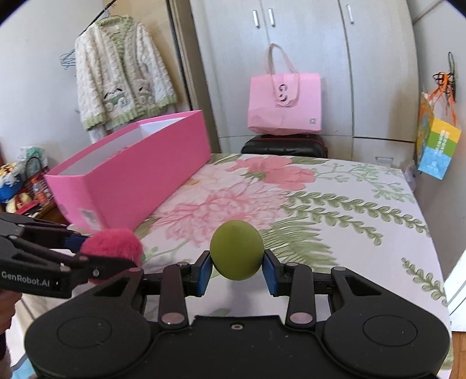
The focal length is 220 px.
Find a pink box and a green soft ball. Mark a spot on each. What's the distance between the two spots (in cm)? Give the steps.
Pink box: at (114, 183), depth ≈ 24.8 cm
Green soft ball: at (236, 245), depth ≈ 12.4 cm
Gap in the image plane ≈ 16.6 cm
Depth gap = 24.8 − 12.4 = 12.4 cm
Total distance = √(gap in the image plane² + depth gap²) = √(16.6² + 12.4²) = 20.7 cm
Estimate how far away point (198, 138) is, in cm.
41.1
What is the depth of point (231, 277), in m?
0.129
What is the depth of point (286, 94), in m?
0.796
